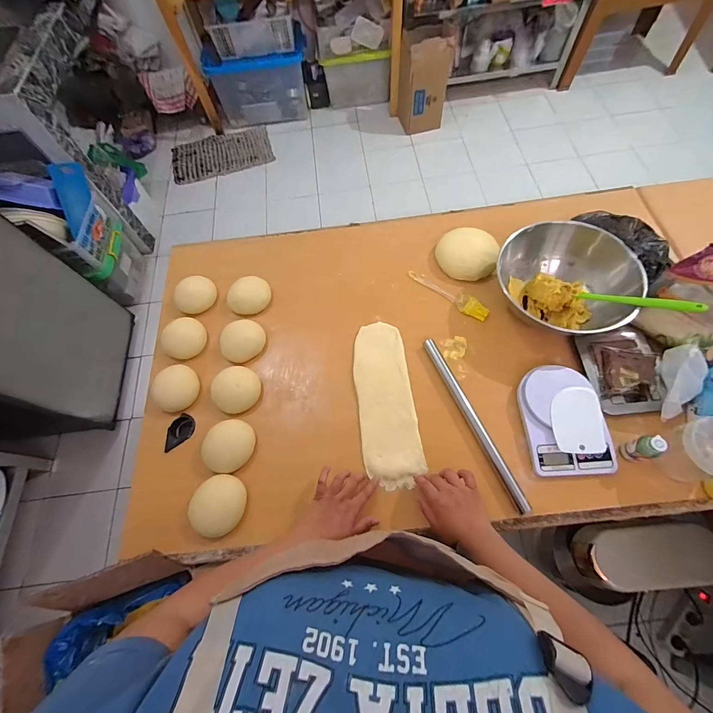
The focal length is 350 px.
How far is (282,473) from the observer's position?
665 millimetres

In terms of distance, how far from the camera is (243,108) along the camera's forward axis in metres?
2.137

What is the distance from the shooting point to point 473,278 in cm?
78.2

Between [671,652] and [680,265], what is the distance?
119.0 centimetres

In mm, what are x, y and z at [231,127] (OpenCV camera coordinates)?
(-784, -1439, 2179)

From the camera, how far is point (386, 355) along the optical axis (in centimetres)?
73.7

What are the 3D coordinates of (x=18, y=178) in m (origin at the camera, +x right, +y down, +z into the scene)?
(-1.235, -0.650, 1.266)

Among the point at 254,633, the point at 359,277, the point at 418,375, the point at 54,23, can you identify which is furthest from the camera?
the point at 54,23

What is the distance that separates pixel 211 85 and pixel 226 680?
2689 mm

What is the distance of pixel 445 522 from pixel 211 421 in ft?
1.608

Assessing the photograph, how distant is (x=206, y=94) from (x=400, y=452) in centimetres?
232.7

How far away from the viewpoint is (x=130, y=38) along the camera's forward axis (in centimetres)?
198.9

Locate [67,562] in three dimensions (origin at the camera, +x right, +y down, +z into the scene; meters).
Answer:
(-1.038, 0.742, 1.247)

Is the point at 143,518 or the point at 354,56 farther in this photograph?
the point at 354,56

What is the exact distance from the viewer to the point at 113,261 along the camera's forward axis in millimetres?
1562

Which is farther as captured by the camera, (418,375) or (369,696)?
(418,375)

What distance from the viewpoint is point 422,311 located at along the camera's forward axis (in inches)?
30.62

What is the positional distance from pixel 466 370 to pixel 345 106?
7.421 ft

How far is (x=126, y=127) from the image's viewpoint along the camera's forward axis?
2.094 metres

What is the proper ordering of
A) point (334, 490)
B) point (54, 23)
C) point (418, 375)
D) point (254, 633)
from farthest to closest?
point (54, 23)
point (418, 375)
point (334, 490)
point (254, 633)

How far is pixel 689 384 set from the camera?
60.0 centimetres

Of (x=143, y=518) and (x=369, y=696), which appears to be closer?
(x=369, y=696)

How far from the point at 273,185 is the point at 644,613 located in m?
2.454
